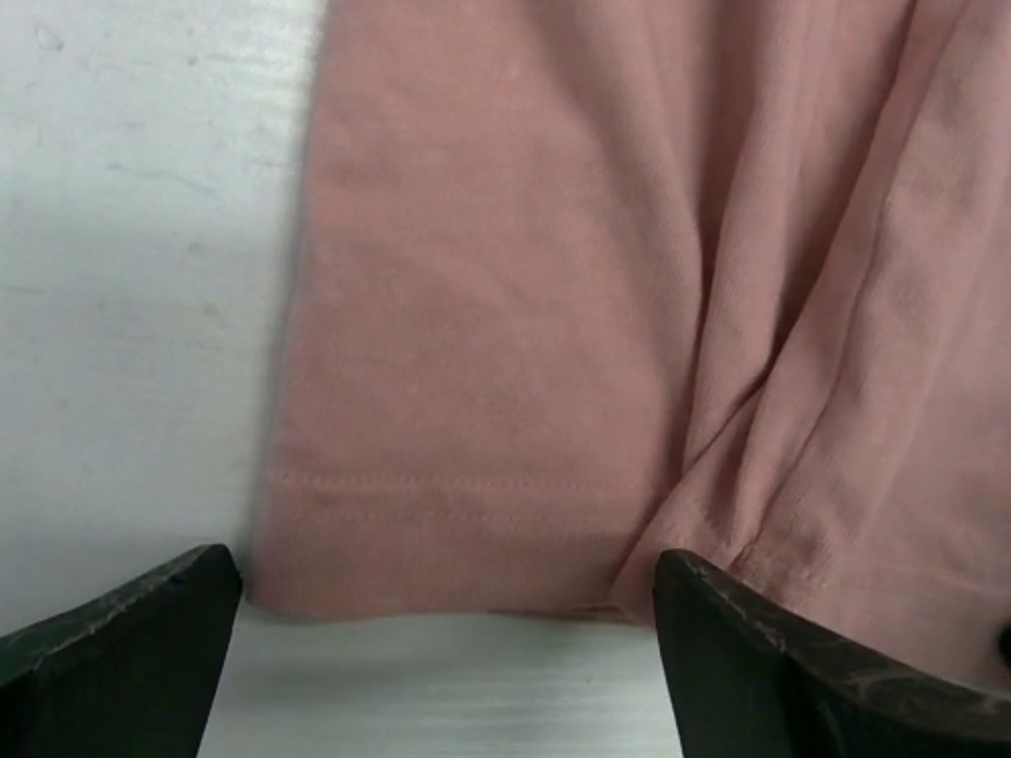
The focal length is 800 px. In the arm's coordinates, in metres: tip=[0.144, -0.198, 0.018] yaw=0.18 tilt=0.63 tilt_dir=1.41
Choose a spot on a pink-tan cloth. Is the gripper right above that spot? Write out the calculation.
Pink-tan cloth: pixel (739, 275)
Spot straight below the gripper: (433, 553)
Error right in the picture: about 0.056 m
Error up in the picture: about 0.052 m
Picture right, in the arm's axes = (cos(yaw), sin(yaw)) = (cos(0.18), sin(0.18)) = (0.984, 0.179)
Picture up, in the arm's axes = (-sin(yaw), cos(yaw)) = (-0.179, 0.984)
Move = error right * picture right + error up * picture up = 0.056 * (0.984, 0.179) + 0.052 * (-0.179, 0.984) = (0.046, 0.061) m
New position = tip + move = (0.144, -0.198) + (0.046, 0.061) = (0.190, -0.137) m
Distance to move = sqrt(0.046^2 + 0.061^2) = 0.076 m
Lined up (within 0.02 m)? 0.076 >= 0.02, so no
